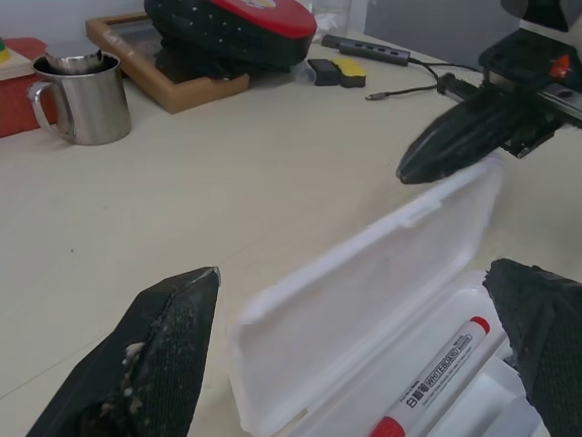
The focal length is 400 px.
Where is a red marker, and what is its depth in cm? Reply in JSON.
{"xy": [418, 397], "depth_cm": 22.3}
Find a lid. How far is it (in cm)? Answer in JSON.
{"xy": [302, 337], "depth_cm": 20.6}
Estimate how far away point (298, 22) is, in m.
0.537
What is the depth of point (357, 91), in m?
0.570
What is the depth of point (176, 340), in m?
0.074
